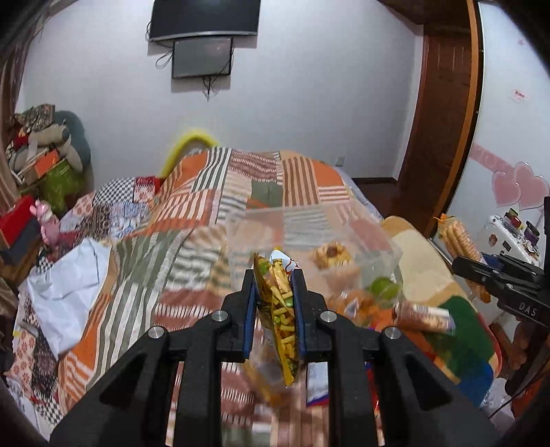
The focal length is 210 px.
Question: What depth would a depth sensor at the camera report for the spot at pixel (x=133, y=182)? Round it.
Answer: Around 82cm

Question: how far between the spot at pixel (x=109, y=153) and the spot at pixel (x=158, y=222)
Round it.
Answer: Around 127cm

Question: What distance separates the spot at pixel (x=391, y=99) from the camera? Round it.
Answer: Around 164cm

